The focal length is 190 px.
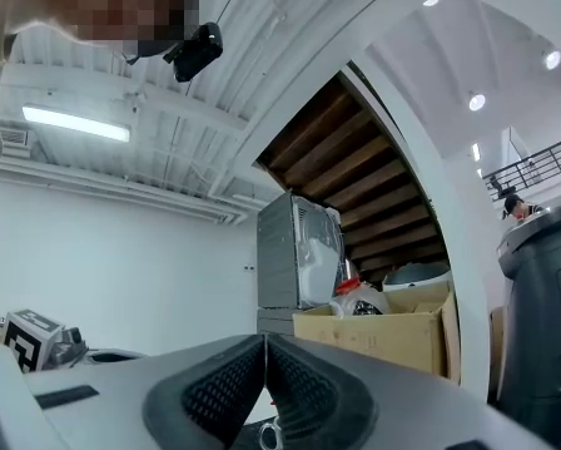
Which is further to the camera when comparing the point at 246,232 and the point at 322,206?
the point at 246,232

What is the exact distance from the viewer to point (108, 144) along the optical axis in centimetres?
180.2

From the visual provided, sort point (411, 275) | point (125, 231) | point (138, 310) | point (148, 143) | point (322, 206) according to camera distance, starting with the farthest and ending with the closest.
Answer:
point (125, 231), point (138, 310), point (148, 143), point (322, 206), point (411, 275)

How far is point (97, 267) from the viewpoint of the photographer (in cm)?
194.8

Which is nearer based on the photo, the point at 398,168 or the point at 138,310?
the point at 398,168

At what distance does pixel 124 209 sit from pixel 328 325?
10.736 ft

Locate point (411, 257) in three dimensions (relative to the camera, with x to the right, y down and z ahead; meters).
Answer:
(1.711, 0.395, 2.184)

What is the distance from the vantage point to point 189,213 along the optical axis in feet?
9.680

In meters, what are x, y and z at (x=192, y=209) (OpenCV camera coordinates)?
(-1.464, -0.267, 2.954)

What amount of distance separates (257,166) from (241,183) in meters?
0.564

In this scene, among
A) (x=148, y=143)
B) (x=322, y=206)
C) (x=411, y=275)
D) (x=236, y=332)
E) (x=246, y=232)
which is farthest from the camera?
(x=246, y=232)

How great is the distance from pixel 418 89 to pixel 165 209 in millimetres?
3603

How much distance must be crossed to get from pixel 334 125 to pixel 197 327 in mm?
3160

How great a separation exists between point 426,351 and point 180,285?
2976 millimetres

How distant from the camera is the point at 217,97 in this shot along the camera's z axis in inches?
62.20

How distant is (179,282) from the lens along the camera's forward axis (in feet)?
8.419

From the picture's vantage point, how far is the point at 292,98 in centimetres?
141.5

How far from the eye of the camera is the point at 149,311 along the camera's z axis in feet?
7.097

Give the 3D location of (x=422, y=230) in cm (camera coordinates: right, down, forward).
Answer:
(164.3, 3.1, 191.8)

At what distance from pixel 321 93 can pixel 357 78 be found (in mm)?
374

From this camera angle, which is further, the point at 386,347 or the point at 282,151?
the point at 282,151

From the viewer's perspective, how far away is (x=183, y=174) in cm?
255.6

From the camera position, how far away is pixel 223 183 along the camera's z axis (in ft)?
7.863
